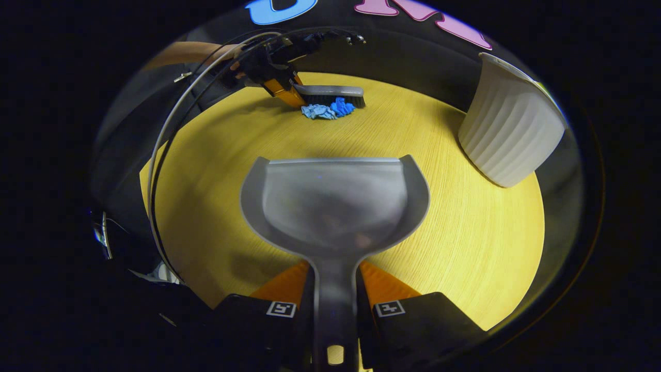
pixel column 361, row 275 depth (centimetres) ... 10.4
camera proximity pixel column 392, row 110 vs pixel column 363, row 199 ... pixel column 363, row 199
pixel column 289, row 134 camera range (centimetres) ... 27.7
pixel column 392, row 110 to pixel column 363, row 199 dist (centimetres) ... 26.6
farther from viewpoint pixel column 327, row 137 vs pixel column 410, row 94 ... pixel column 410, row 94
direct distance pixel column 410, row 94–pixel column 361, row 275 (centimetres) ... 51.0
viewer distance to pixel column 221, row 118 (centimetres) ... 35.8
